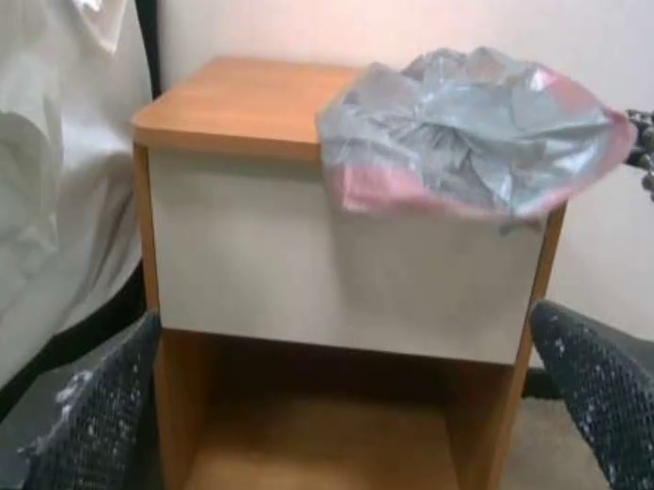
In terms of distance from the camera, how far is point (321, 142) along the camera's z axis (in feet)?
1.312

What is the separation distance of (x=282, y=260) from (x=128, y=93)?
0.261 metres

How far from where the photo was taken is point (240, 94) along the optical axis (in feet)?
1.712

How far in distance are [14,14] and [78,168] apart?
22.3cm

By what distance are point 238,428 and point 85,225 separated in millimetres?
333

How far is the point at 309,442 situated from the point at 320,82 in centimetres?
38.3

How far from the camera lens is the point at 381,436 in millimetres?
682

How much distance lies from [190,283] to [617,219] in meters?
0.706

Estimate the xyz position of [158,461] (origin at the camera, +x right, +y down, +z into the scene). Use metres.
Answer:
(-0.258, 0.249, 0.673)

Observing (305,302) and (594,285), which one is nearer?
(305,302)

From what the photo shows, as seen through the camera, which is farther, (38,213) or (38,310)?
(38,310)

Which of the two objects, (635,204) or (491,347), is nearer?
(491,347)

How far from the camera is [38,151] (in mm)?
256

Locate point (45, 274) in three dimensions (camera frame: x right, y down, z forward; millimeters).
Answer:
(-238, 19, 374)

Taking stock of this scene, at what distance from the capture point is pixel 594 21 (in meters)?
0.688

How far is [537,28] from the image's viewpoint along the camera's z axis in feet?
2.275

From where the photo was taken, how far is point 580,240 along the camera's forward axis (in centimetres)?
79.8

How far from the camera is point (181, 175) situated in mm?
431

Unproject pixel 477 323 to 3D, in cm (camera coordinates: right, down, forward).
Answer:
(15.4, 6.1, 47.3)

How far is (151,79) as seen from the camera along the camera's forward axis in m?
0.708

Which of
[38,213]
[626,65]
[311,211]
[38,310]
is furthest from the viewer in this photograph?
[626,65]

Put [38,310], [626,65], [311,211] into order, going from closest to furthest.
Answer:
[38,310] → [311,211] → [626,65]

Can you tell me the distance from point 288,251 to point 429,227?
13.7 centimetres
